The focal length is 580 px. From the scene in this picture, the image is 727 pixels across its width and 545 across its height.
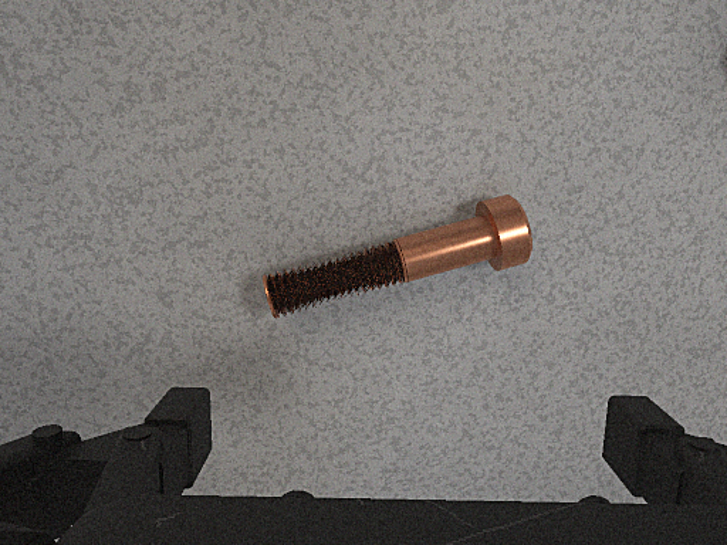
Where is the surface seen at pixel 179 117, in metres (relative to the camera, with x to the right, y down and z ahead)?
(-0.073, -0.062, 0.230)

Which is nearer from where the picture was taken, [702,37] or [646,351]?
[702,37]

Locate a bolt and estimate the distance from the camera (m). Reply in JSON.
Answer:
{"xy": [411, 257], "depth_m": 0.238}

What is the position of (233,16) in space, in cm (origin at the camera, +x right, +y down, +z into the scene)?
(-5.0, -9.8, 22.2)

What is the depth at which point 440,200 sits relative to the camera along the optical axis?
0.258 metres

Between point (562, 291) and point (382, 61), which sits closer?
point (382, 61)

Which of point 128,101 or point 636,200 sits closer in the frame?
point 128,101

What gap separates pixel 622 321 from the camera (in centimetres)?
29.2

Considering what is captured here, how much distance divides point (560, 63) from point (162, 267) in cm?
19.1

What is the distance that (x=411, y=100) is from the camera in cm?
24.2

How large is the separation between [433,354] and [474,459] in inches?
2.69

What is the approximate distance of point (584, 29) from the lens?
24.3cm

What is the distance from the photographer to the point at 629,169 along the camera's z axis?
26.6 centimetres

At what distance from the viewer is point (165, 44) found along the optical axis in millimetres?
221

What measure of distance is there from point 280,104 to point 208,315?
9.8 centimetres

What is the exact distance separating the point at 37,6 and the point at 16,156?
0.057 m

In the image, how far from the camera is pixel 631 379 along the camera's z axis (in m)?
0.305

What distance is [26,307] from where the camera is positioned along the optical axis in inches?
9.67
